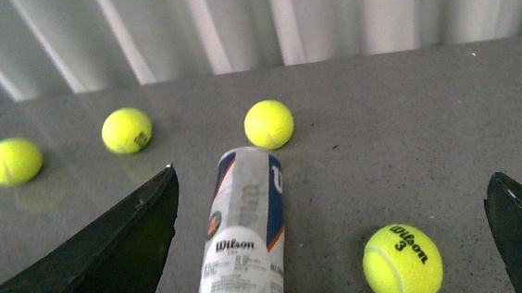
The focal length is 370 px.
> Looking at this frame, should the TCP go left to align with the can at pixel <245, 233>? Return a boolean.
true
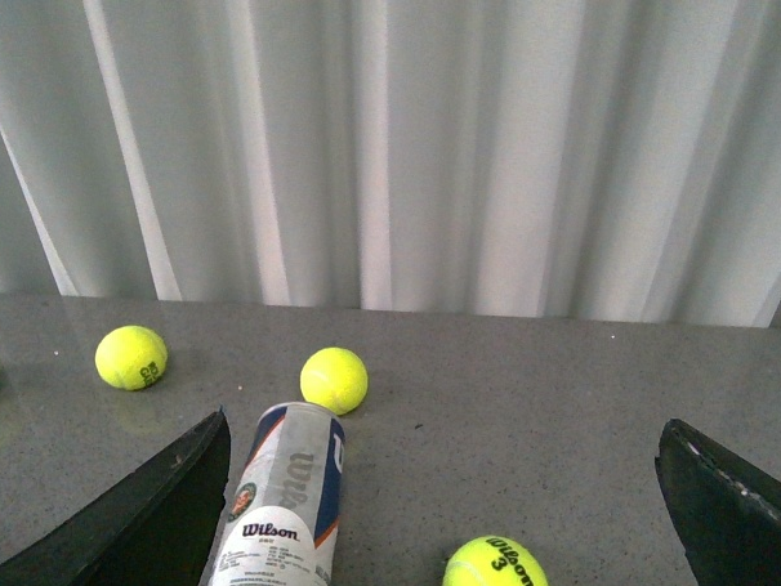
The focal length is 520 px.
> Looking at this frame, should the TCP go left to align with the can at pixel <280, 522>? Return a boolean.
true
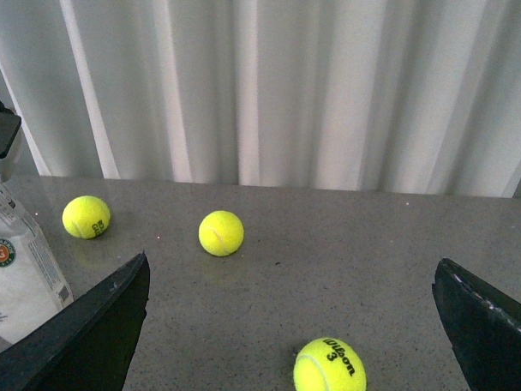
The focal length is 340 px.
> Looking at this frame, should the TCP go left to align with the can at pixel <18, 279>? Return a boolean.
true
